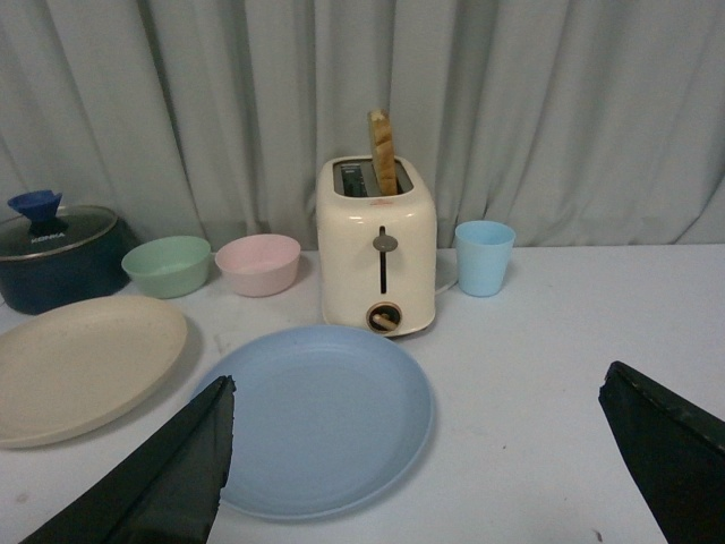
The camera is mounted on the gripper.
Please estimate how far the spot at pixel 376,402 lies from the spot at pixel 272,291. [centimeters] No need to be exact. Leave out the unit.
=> 24
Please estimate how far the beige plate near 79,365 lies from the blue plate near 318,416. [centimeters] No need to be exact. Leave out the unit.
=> 28
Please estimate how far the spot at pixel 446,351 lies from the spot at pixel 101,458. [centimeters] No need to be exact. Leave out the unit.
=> 35
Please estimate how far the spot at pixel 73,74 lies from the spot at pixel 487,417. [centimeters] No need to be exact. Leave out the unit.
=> 63
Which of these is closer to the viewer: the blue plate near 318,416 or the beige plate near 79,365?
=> blue plate
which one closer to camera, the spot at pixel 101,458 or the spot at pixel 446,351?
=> spot at pixel 101,458
